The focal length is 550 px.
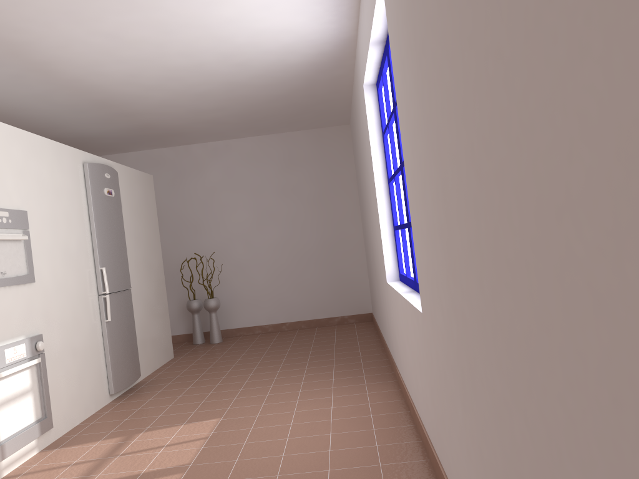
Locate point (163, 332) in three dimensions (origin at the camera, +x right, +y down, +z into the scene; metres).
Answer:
(-1.63, 0.98, 5.79)

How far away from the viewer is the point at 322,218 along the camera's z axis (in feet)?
23.0

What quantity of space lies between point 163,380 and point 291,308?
2.37 m

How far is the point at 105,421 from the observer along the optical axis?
3804 millimetres

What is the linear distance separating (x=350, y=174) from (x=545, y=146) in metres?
6.27

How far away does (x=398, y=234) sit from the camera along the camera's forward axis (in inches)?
155

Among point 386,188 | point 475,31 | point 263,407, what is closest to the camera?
point 475,31

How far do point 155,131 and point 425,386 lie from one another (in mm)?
4705

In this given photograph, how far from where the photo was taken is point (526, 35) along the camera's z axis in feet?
2.60

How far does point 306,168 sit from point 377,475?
500 cm

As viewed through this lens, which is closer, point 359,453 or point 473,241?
point 473,241

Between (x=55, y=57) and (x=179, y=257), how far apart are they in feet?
12.0

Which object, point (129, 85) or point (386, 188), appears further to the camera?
point (129, 85)

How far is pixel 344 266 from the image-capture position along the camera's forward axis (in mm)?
6997

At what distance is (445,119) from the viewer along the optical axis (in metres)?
1.40

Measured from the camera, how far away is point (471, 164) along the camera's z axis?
119 centimetres

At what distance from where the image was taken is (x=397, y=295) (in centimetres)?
330

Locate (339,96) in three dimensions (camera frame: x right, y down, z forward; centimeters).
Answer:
(21, -145, 561)

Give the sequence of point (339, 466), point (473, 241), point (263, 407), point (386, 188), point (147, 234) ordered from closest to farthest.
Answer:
point (473, 241) → point (339, 466) → point (263, 407) → point (386, 188) → point (147, 234)

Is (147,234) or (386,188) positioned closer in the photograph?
(386,188)

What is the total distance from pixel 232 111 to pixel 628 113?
5.39 metres

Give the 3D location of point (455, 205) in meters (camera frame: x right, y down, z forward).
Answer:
(0.34, -0.09, 1.40)

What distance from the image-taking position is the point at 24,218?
3.44 metres
